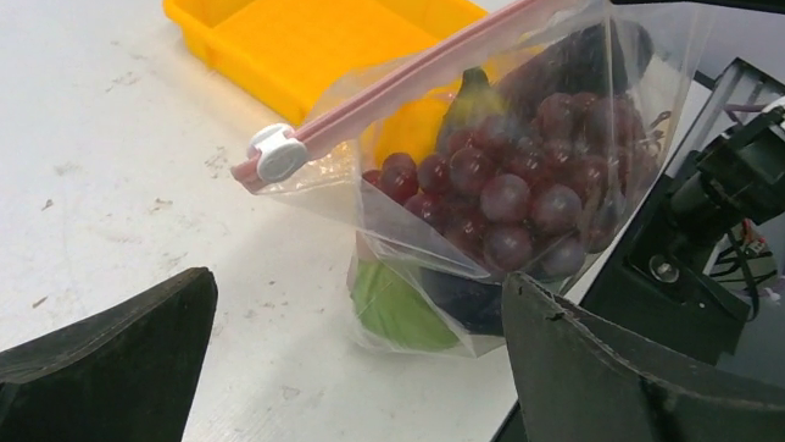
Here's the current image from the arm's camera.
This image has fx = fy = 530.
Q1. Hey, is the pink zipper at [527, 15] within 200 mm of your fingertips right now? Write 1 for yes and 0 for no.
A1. 1

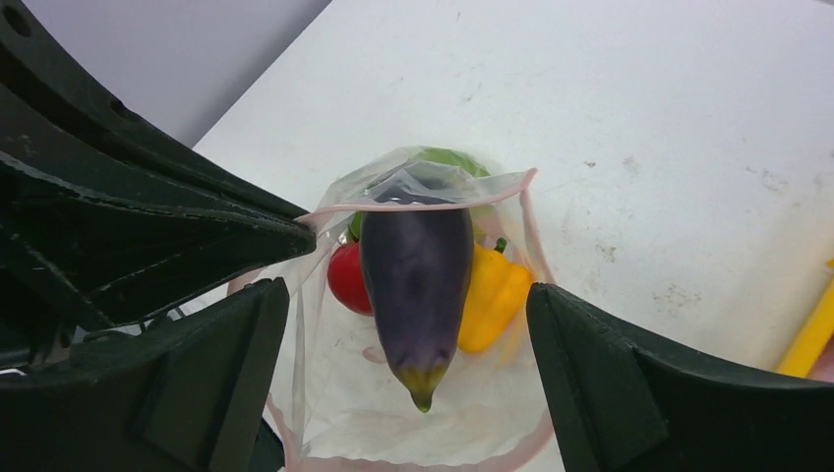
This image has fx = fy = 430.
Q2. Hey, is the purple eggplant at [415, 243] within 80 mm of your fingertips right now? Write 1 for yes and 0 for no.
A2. 0

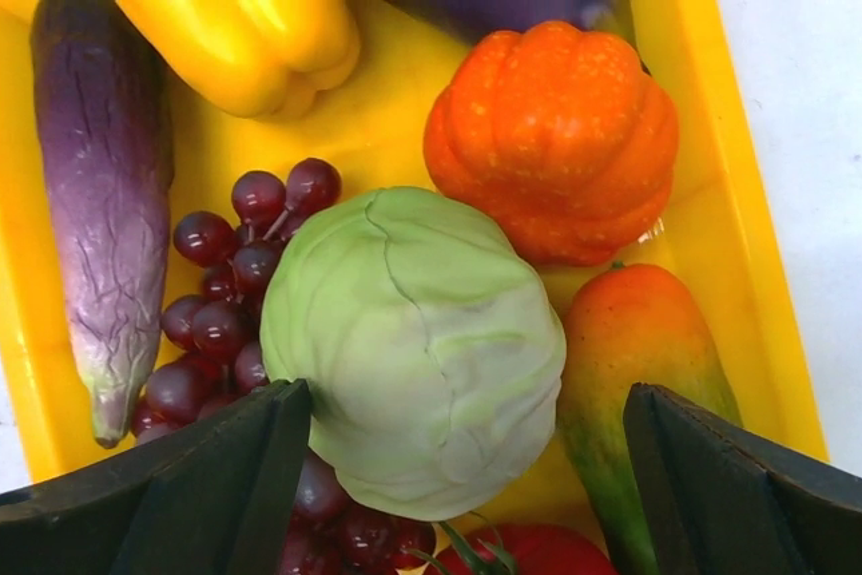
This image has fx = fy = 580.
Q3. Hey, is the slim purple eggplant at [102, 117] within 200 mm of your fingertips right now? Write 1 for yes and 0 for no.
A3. 1

